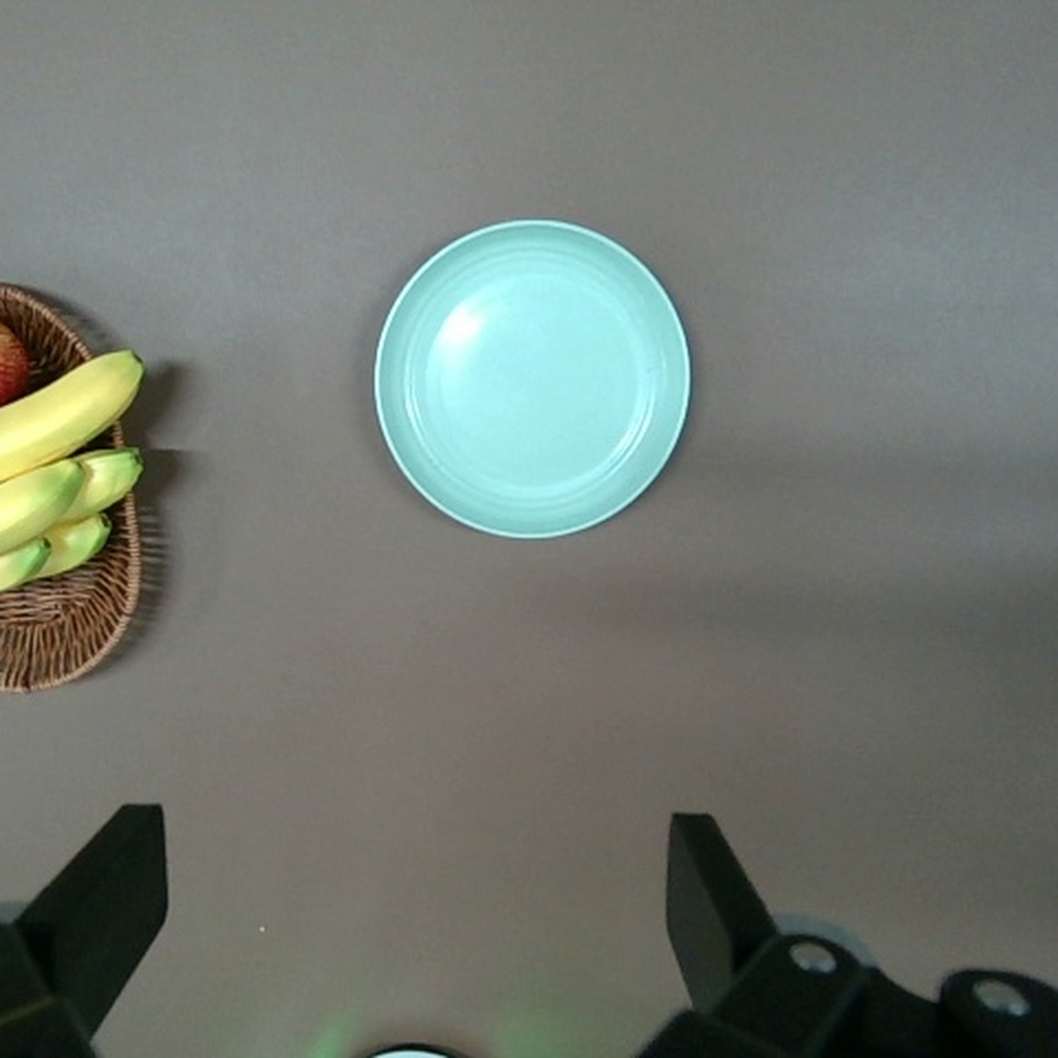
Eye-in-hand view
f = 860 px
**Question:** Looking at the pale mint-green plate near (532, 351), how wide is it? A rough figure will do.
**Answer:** 20 cm

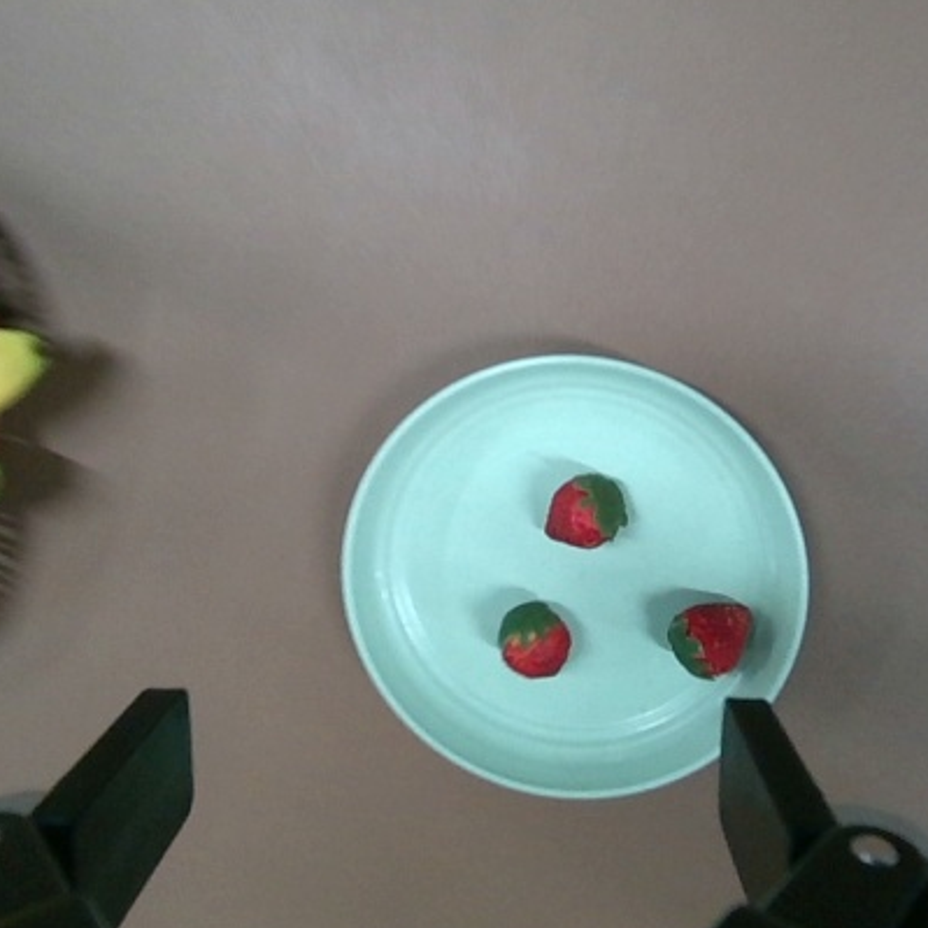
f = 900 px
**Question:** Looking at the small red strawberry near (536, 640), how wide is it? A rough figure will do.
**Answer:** 3 cm

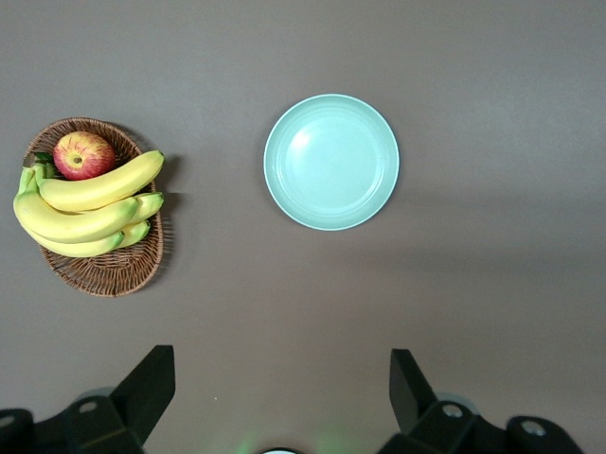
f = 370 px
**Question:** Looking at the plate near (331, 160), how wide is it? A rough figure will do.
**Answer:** 20 cm

